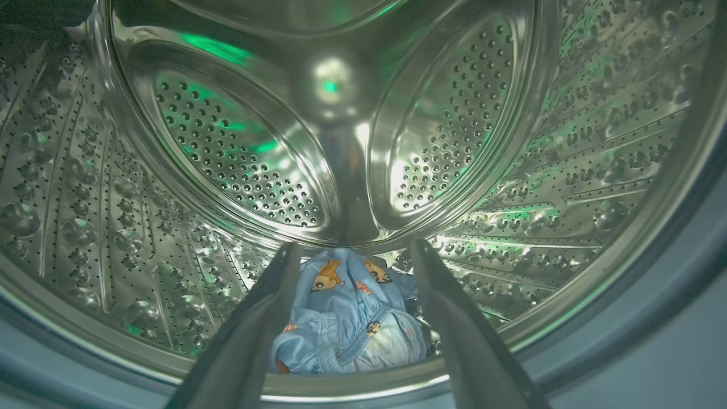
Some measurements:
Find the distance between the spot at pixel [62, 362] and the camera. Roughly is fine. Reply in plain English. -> 12 cm or so.
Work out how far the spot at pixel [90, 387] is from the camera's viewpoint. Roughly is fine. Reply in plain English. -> 12 cm.
